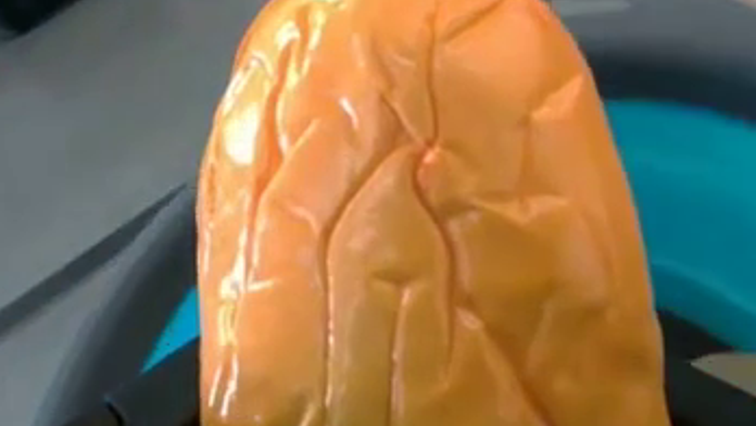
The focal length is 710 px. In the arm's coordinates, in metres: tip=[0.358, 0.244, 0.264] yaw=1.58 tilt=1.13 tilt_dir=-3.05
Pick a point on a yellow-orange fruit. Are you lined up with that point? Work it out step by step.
Yellow-orange fruit: at (433, 259)
Where the gripper would land if it went straight down: (414, 344)
Offset right in the image ≈ 0.006 m
Offset up in the image ≈ -0.017 m (measured parallel to the ground, though from here the point appears above the landing spot)
Image right, in the arm's axes = (cos(yaw), sin(yaw)) = (cos(1.58), sin(1.58)) = (-0.009, 1.000)
Image up, in the arm's axes = (-sin(yaw), cos(yaw)) = (-1.000, -0.009)
Move = offset right * image right + offset up * image up = 0.006 * (-0.009, 1.000) + (-0.017) * (-1.000, -0.009) = (0.017, 0.006) m
Target = tip + move = (0.358, 0.244) + (0.017, 0.006) = (0.375, 0.250) m
Length of the move = sqrt(0.017^2 + 0.006^2) = 0.018 m
Lined up (within 0.02 m)? 0.018 < 0.02, so yes
